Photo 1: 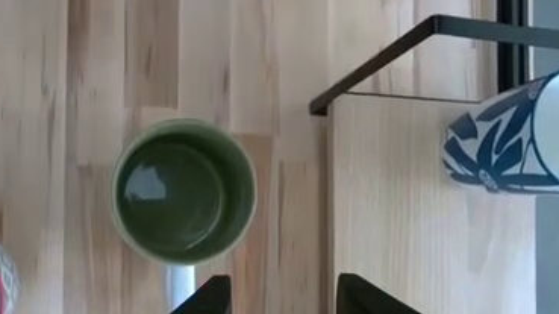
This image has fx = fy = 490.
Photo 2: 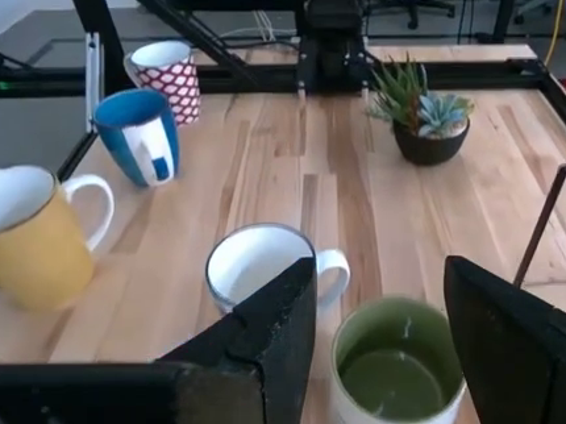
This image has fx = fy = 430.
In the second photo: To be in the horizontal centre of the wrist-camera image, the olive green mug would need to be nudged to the left.
